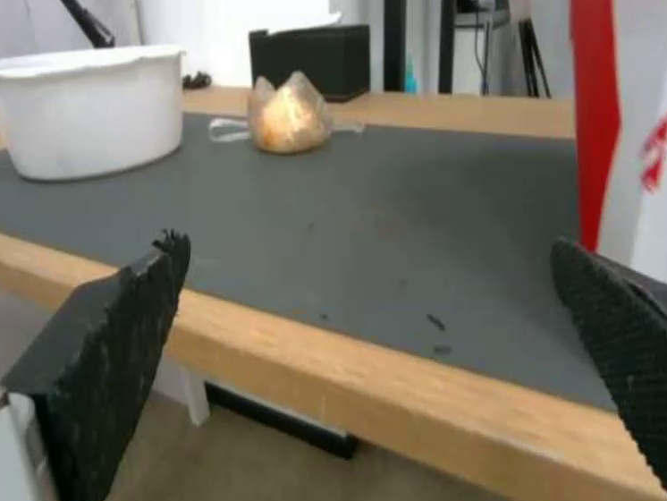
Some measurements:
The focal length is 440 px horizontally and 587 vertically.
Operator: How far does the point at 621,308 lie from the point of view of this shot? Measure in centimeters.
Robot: 9.4
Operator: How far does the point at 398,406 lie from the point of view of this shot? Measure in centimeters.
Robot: 21.5
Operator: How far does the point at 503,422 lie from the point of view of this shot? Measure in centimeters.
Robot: 20.0
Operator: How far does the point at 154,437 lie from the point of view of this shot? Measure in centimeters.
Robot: 141.8
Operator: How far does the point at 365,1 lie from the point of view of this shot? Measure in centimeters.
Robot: 103.0
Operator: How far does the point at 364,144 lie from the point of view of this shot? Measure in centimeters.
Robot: 56.4
